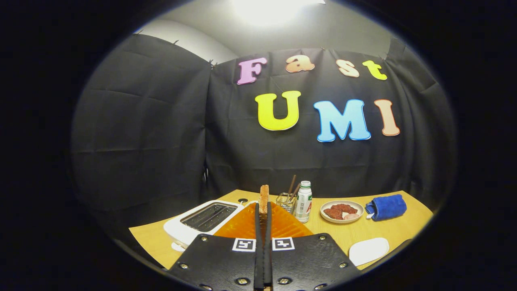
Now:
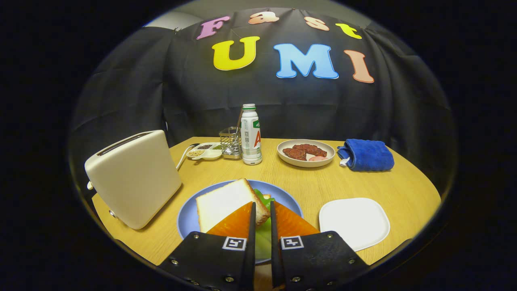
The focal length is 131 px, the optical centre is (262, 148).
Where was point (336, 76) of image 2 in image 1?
[368, 136]
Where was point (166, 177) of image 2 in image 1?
hidden
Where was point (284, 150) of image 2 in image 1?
[325, 211]
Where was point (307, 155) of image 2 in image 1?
[343, 213]
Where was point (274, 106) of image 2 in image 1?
[314, 169]
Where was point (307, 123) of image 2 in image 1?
[342, 182]
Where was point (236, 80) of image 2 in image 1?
[282, 142]
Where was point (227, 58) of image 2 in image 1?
[271, 116]
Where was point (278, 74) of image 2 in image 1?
[319, 138]
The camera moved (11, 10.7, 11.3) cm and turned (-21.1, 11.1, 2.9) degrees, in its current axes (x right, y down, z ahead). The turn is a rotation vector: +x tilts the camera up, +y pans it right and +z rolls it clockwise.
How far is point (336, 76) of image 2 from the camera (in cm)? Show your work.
Same point in image 1: (368, 136)
Lens distortion: too large to triangulate
Depth by eye ≈ 53.4 cm
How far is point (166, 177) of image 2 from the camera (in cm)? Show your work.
Same point in image 1: hidden, so can't triangulate
Depth by eye ≈ 21.5 cm
